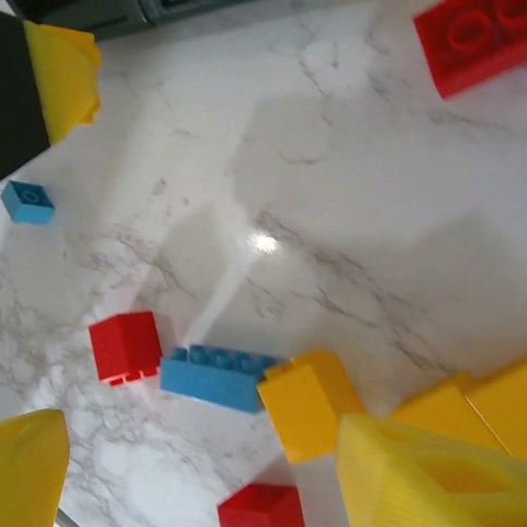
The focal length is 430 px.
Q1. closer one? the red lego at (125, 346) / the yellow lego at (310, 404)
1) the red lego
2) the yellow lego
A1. 2

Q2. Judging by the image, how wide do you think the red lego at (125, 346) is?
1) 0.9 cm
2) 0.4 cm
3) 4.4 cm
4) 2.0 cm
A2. 3

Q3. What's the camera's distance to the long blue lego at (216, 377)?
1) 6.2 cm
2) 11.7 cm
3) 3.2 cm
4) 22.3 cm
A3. 4

